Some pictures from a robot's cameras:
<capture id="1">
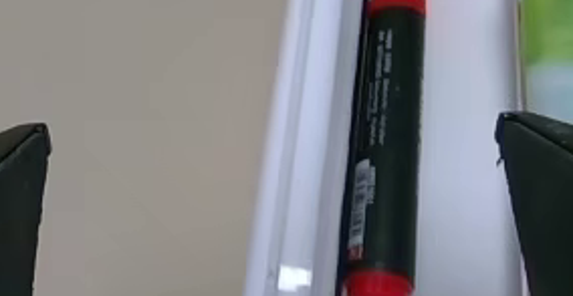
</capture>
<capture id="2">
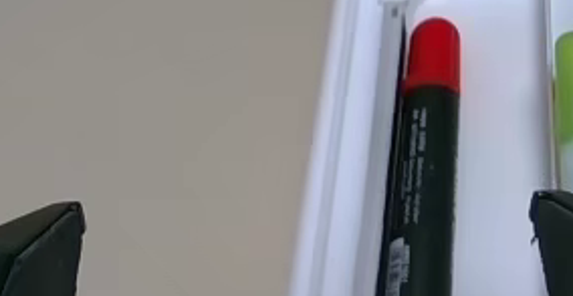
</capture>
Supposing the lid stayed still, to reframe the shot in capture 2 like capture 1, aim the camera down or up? down
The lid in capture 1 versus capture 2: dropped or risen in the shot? risen
